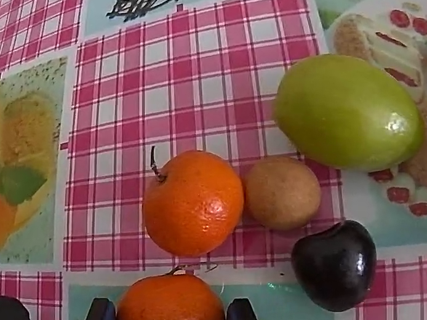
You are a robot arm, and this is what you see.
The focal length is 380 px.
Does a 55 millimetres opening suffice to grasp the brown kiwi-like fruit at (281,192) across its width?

Yes.

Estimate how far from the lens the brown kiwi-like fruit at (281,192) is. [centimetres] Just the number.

12.0

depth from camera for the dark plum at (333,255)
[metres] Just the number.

0.110

